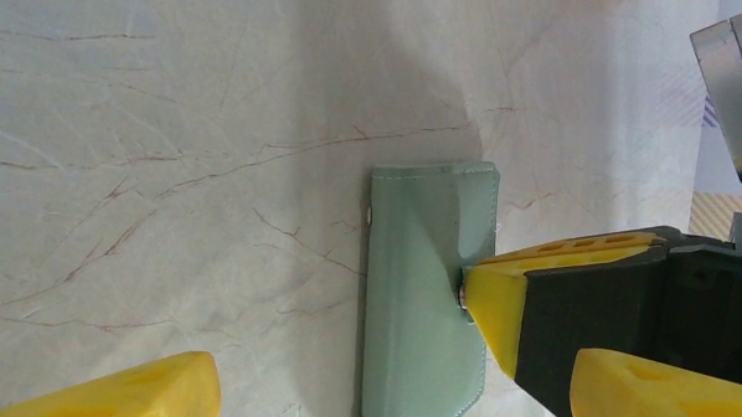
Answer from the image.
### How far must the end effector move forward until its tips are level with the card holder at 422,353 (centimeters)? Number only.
6.1

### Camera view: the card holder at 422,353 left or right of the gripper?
right

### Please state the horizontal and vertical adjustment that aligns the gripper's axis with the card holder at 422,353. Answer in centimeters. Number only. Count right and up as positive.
[1.1, -5.3]

